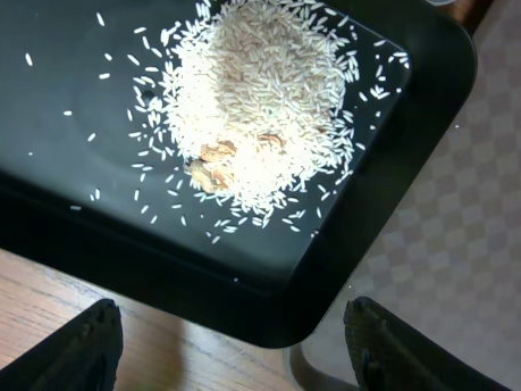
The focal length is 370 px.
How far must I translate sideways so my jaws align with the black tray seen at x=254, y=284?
1.6 cm to the right.

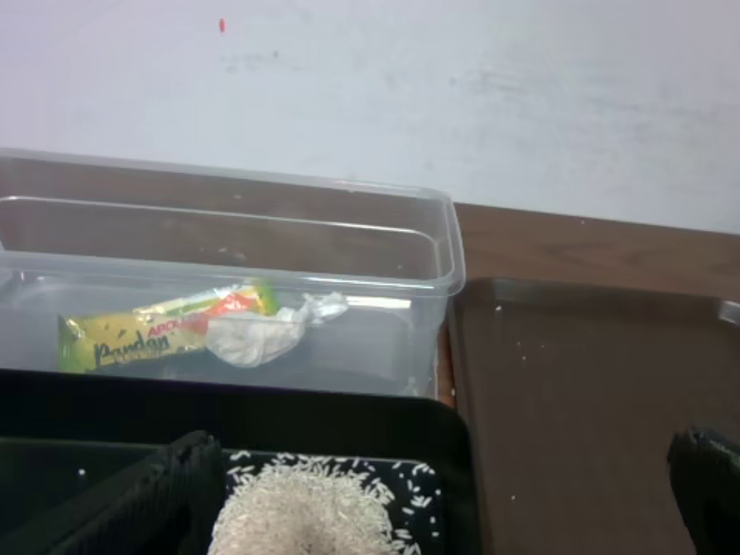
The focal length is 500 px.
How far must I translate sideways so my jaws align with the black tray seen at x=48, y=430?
21.2 cm to the left.

